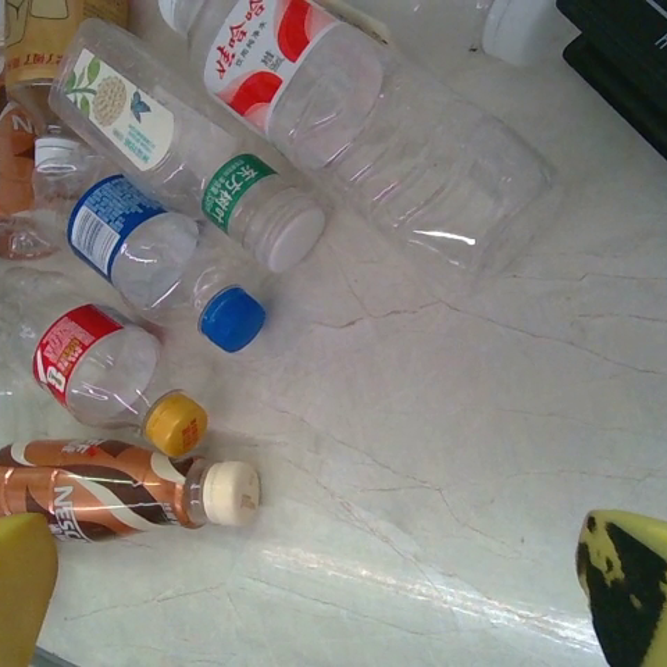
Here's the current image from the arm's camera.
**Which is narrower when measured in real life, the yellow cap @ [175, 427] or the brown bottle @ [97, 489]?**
The yellow cap

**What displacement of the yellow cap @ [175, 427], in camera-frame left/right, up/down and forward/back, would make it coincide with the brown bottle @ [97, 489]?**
Left by 4.4 centimetres; down by 3.5 centimetres; forward by 1.3 centimetres

